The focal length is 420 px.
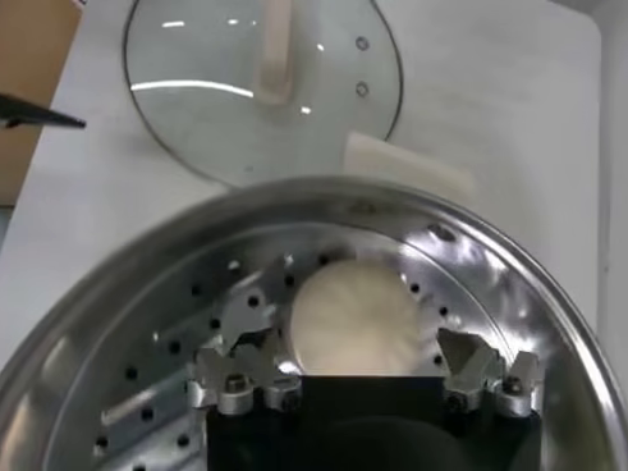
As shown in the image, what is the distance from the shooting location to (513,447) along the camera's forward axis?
12.4 cm

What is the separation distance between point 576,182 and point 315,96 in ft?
1.054

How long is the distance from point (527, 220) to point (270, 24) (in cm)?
33.4

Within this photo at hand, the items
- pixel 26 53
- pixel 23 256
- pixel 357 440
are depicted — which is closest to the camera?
pixel 357 440

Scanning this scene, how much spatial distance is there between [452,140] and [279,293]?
293mm

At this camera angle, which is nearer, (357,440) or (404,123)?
(357,440)

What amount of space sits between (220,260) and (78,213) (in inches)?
7.53

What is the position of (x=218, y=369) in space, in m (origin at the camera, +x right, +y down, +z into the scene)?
(-0.036, 0.051, 0.162)

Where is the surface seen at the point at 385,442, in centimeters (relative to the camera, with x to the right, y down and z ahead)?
(2.2, 6.2, 12.5)

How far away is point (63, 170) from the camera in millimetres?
382

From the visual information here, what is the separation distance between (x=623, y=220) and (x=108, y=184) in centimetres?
53.7

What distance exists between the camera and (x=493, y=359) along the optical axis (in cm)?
16.6

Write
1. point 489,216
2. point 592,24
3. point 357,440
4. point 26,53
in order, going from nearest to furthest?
point 357,440 < point 489,216 < point 592,24 < point 26,53

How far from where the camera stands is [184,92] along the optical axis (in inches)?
16.15

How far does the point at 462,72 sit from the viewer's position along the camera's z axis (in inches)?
18.58

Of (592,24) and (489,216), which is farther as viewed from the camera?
(592,24)

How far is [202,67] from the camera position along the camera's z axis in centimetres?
41.8

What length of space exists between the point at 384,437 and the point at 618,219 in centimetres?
47.1

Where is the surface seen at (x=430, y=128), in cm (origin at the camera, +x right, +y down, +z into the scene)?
(12.8, -11.7, 45.2)

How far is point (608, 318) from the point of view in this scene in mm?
440

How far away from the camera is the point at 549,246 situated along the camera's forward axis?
0.452 m

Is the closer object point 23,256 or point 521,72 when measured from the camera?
point 23,256

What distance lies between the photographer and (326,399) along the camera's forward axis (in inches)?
5.87
